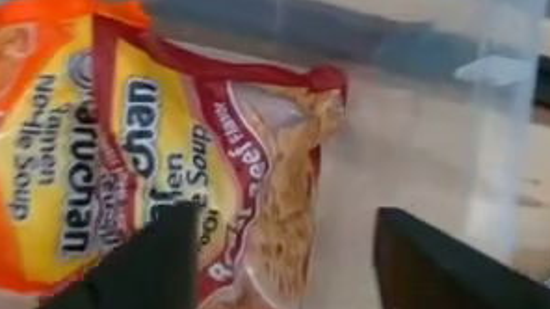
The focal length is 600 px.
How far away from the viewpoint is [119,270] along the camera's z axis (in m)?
0.077

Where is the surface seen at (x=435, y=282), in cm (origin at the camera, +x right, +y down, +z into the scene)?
(2.1, 1.7, 8.3)

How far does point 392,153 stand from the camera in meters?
0.295

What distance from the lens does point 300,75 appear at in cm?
27.8

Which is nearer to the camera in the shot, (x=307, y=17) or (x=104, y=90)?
(x=104, y=90)

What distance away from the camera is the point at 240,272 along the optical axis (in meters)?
0.233

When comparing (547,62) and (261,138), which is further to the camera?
(547,62)

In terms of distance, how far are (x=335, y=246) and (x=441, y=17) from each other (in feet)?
0.383

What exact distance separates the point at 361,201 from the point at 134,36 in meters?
0.130

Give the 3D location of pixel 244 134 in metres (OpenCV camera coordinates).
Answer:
(-0.013, -0.008, 0.240)

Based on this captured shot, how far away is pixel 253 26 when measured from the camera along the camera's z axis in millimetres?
292

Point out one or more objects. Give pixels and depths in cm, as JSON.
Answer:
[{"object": "red ramen packet", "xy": [233, 209], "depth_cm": 23.0}]

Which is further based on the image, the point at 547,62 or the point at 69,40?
the point at 547,62

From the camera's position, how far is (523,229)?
0.295m

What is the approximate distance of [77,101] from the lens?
0.789 ft

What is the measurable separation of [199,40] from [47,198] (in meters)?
0.108

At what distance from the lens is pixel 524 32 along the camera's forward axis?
5.81 inches

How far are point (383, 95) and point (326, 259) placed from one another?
0.273 feet
